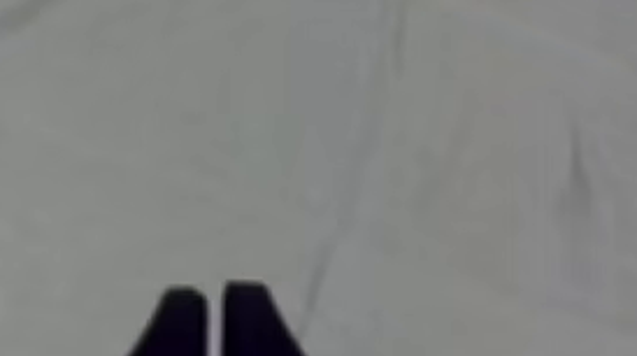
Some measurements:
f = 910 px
[request] Of point (x=477, y=217) and point (x=454, y=3), which lies nearer to the camera?
[reply] point (x=477, y=217)
[request] Could you estimate how far point (x=203, y=259) is from the camera (cm)? Leave out the unit.
[reply] 31.4
[request] In this picture, how far from the camera is point (x=384, y=17) (cm)? Leave out the unit.
[reply] 42.6
[request] i need the depth for point (x=301, y=82)
[cm] Leave out the unit.
[reply] 38.3
